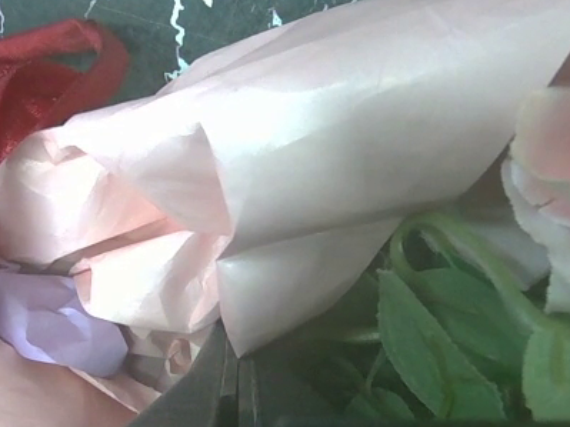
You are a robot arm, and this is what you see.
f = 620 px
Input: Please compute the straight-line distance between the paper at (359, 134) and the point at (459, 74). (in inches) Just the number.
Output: 0.5
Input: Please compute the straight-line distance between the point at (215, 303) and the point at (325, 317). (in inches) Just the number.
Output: 0.9
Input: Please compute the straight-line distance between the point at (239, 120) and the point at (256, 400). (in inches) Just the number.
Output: 1.6
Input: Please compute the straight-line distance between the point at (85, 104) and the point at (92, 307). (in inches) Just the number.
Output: 1.9
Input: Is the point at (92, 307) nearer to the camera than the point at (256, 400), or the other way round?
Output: point at (256, 400)
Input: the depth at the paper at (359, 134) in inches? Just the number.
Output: 3.2
